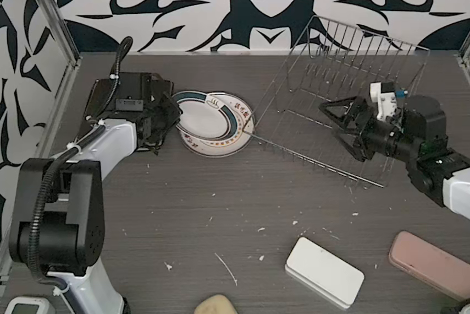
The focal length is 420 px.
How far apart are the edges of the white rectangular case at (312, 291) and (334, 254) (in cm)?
8.0
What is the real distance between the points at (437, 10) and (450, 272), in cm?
69.5
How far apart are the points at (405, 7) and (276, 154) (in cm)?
57.6
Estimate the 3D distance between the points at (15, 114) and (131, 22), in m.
0.40
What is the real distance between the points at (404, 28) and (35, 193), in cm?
106.6
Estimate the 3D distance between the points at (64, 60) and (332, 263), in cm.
96.1
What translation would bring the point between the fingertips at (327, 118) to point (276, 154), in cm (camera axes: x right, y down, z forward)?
-9.3, 9.3, 15.2
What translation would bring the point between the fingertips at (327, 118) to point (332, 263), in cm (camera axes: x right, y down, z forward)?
0.6, 28.1, -2.2
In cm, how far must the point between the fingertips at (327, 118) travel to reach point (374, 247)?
29.0
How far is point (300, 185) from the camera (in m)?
0.98
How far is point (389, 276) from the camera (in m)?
0.85
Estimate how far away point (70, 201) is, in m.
0.49
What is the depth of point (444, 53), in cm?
128.1
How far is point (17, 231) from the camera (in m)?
0.49
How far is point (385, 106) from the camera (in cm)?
79.7
